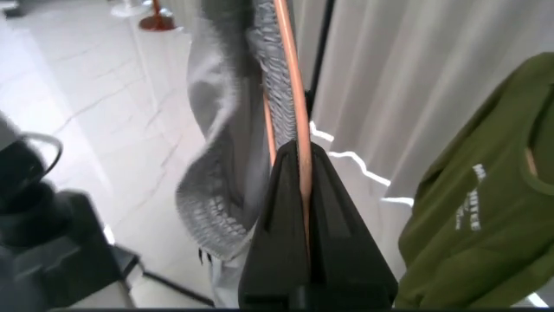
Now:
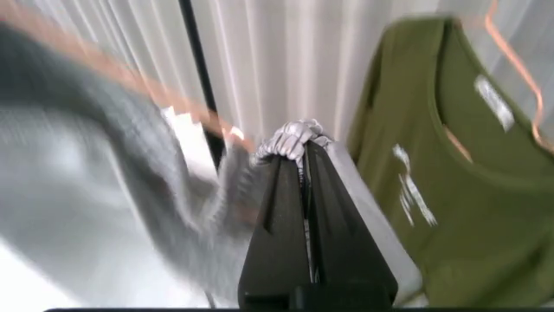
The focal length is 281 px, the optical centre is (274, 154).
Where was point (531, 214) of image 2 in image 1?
out of view
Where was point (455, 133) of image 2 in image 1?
[540, 156]
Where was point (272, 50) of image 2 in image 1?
[372, 57]
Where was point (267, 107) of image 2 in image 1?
[347, 109]
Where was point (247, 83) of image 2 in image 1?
[336, 81]
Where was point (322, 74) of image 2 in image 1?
[412, 93]
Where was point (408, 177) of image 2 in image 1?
[474, 190]
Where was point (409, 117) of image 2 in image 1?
[496, 136]
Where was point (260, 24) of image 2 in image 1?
[370, 30]
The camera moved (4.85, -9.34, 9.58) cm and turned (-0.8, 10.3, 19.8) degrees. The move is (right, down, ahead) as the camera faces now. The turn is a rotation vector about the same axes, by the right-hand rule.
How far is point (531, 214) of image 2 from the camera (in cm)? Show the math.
Match in image 1: out of view, so can't triangulate
Estimated depth ~ 28.5 cm
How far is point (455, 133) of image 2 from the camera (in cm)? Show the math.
Match in image 1: (540, 156)
Lens distortion: small
Without the rotation = (540, 156) rotated by (0.8, -10.3, -19.8) degrees = (445, 81)
Shift in y = 81 - 133 = -52 px
Pixels from centre = 81 - 154 = -73 px
Depth = (focal length * move down - pixels from centre * move ahead) / shift = (281 * (-9.34) - (-73) * 9.58) / (-52) = (-2624.54 - (-699.34)) / (-52) = -1925.2 / (-52) = 37.0 cm
